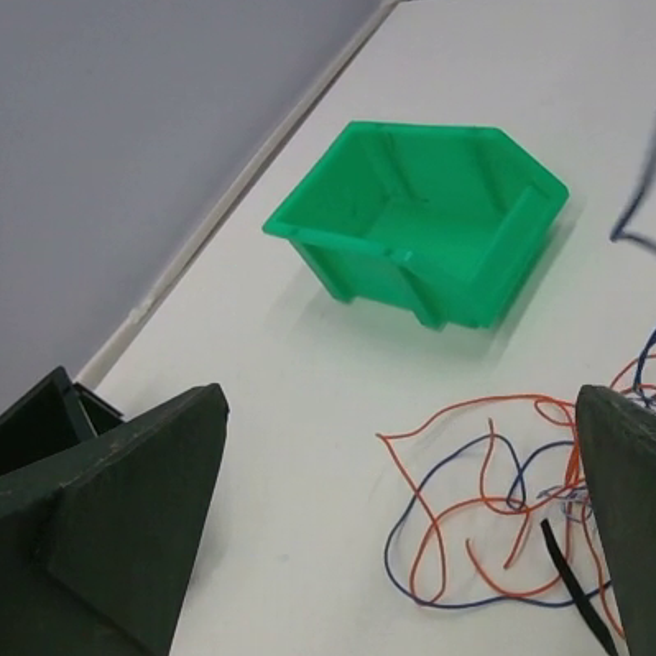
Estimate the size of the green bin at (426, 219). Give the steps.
Actual span ≈ 15.7 cm
Edge pixels: (360, 297), (501, 131)
Span in pixels = √((501 - 360)² + (297 - 131)²) = 218 px
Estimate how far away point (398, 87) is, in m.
0.674
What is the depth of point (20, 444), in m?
0.460
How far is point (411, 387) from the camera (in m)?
0.428
